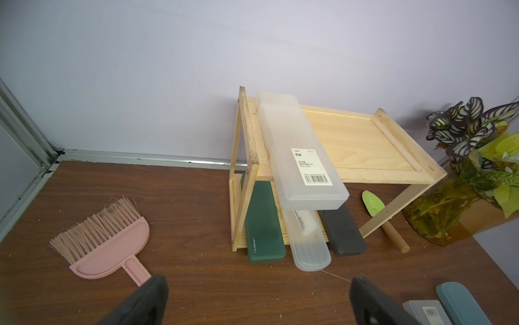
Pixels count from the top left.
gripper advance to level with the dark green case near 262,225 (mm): 219
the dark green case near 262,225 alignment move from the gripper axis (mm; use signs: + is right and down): 5, 162
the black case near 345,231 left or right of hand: right
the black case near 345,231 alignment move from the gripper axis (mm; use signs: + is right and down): 188, 196
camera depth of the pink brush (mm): 321
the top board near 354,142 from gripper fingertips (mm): 292
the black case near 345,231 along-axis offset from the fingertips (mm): 240
